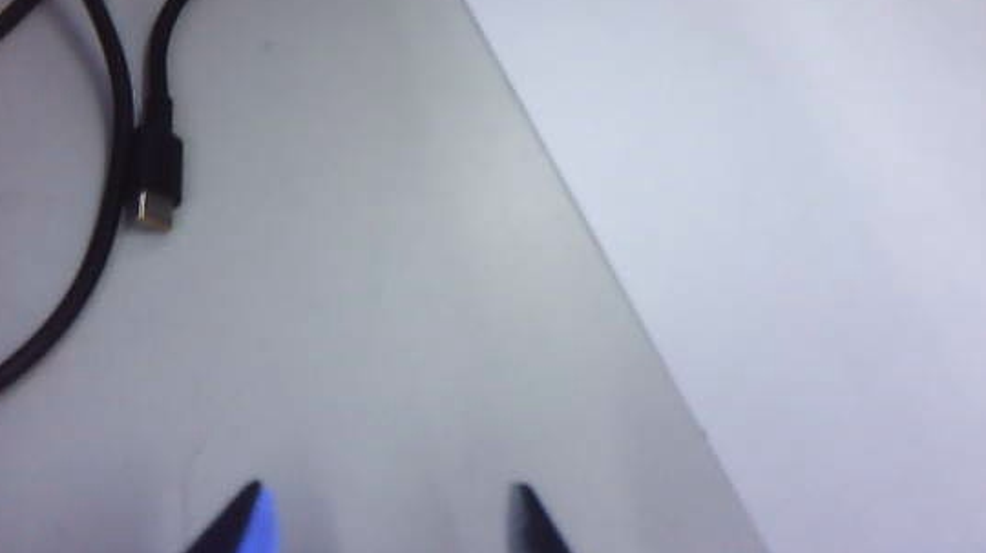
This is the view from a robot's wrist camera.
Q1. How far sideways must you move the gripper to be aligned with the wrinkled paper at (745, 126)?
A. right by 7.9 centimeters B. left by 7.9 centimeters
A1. A.

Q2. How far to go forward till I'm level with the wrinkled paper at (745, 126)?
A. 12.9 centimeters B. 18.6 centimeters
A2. A.

